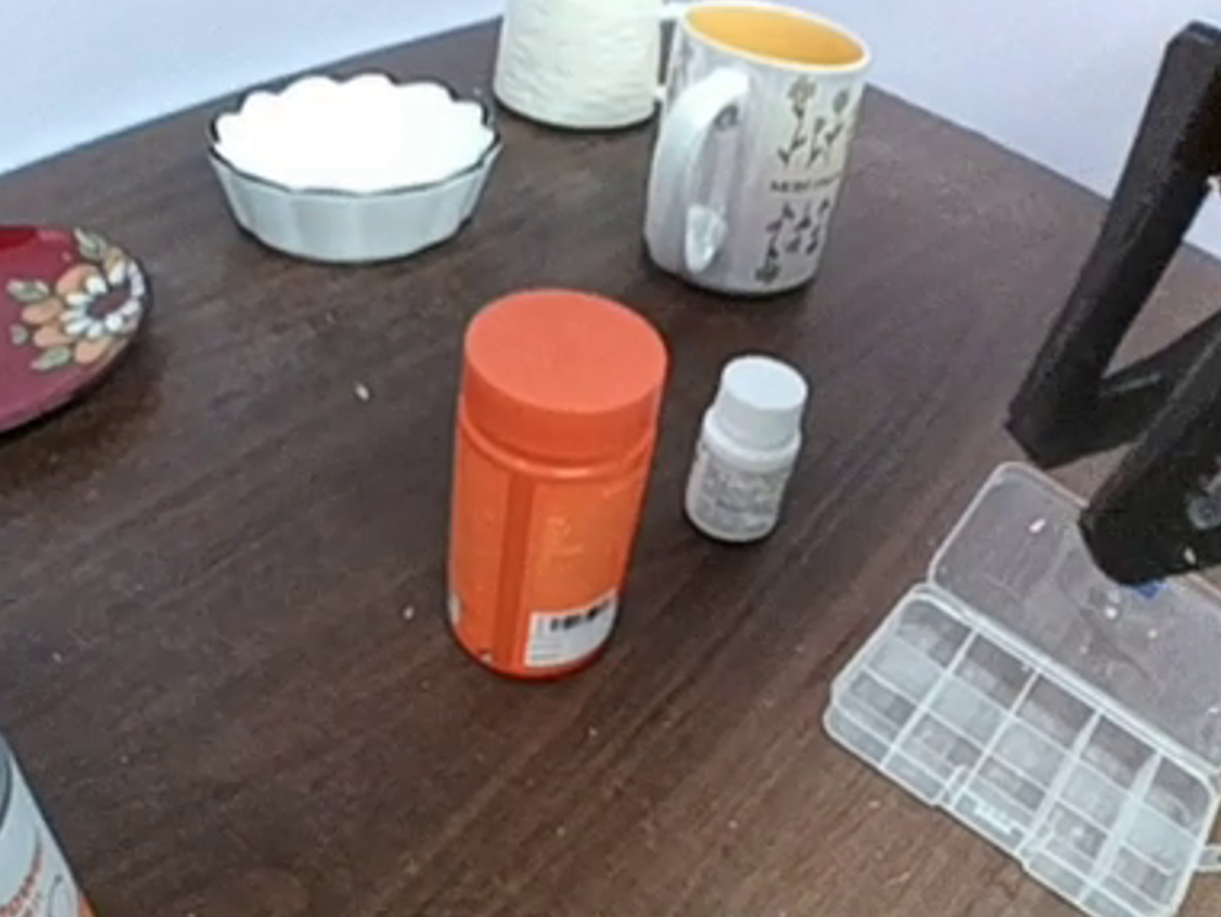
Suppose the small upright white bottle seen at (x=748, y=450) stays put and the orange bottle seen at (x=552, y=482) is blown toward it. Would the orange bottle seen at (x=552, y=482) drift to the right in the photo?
yes
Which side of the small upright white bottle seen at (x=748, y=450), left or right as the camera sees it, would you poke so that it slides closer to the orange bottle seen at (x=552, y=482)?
right
